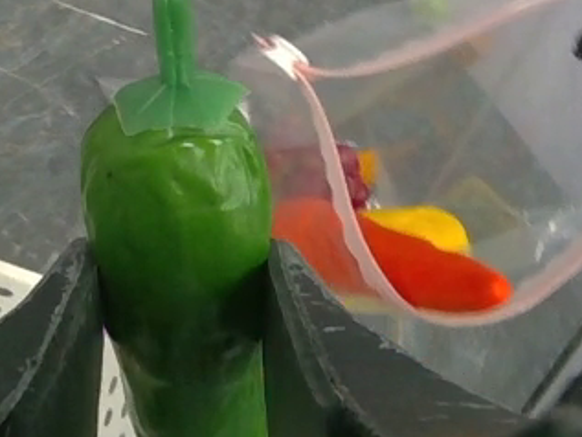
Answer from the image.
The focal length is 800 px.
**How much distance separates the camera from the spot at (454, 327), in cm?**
60

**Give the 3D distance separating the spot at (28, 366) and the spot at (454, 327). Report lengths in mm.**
536

